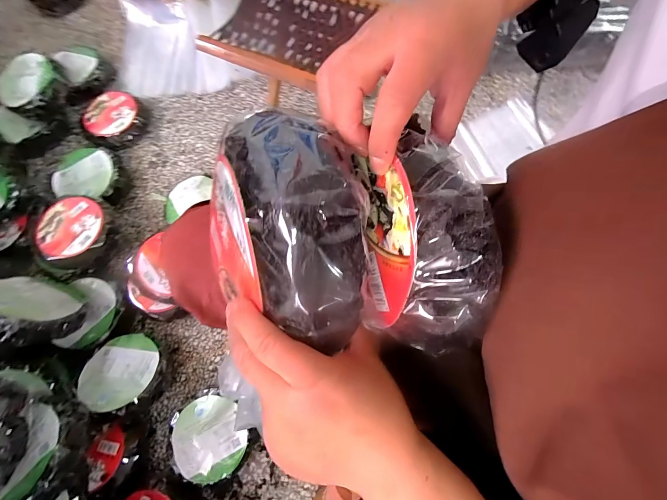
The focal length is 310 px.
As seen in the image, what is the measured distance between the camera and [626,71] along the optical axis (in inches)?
6.85

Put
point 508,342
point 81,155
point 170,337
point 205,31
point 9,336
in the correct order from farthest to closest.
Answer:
point 205,31 > point 81,155 > point 170,337 > point 9,336 > point 508,342

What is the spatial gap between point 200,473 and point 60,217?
2.069 feet

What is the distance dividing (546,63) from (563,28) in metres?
0.025

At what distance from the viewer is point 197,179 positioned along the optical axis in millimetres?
811

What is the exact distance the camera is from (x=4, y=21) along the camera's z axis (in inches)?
43.35

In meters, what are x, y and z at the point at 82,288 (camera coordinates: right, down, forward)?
(-0.576, 0.088, 0.728)

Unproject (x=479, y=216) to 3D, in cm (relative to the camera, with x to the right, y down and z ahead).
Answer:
(7.7, -1.8, 16.5)

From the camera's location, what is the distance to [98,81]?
945 millimetres

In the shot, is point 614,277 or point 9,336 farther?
point 9,336

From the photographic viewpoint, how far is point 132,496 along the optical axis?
60.7 centimetres

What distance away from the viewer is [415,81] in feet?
0.519

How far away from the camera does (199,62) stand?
3.148 feet

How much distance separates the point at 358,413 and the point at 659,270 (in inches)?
6.03

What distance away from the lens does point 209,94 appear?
97.1cm

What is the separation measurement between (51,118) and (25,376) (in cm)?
71.3

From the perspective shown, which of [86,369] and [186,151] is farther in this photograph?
[186,151]

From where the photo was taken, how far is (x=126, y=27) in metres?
1.070

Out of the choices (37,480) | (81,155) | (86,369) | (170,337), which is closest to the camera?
(37,480)

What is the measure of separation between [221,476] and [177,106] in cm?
98.0

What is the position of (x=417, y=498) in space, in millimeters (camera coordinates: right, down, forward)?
(48, 142, 179)

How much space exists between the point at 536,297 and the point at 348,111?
0.479 feet

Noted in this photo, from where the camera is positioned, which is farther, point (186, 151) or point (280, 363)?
point (186, 151)
